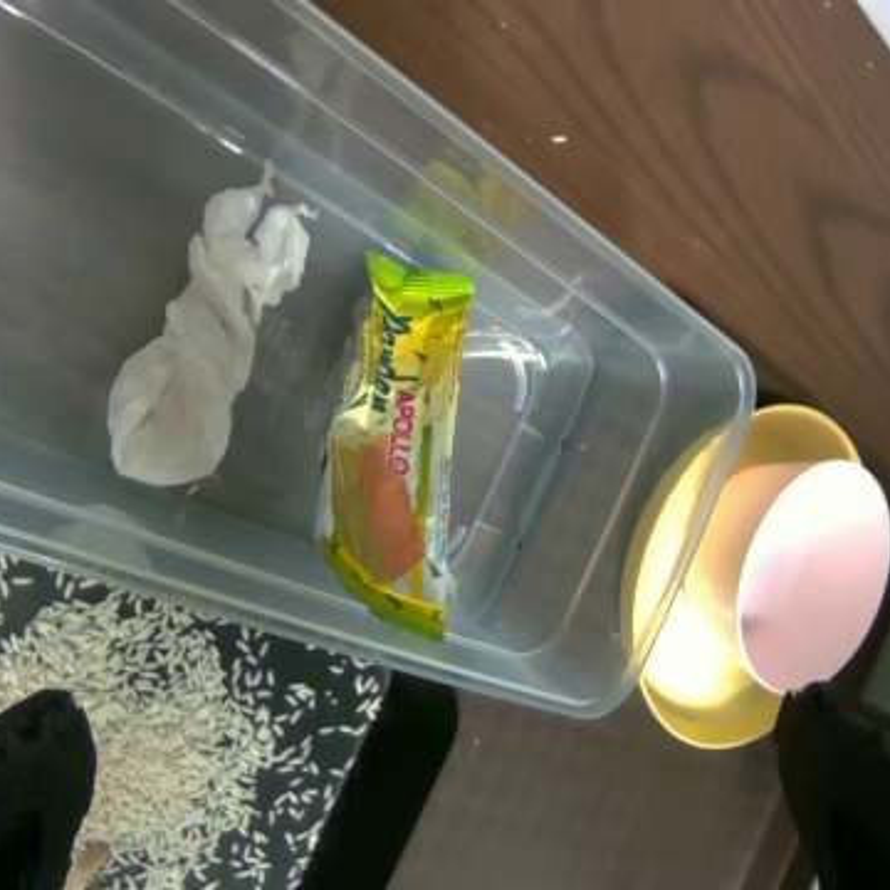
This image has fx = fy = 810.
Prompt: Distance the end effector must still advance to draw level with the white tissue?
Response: roughly 0.161 m

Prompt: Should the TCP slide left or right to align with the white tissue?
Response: left

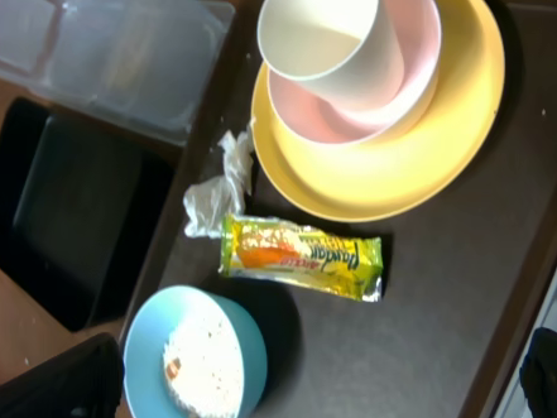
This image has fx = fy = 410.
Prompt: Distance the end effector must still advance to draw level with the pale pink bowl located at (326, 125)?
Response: roughly 0.221 m

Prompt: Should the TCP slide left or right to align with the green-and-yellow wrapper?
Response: left

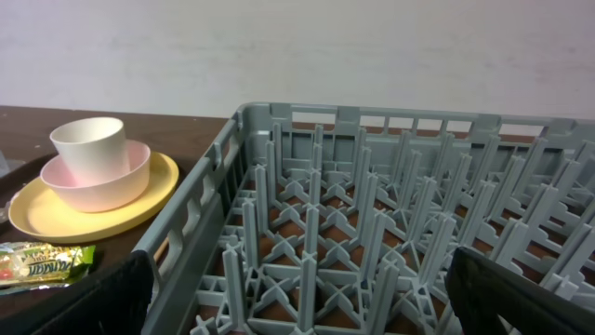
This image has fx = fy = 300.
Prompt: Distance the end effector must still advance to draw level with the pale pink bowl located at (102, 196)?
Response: roughly 0.222 m

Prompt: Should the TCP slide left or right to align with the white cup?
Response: left

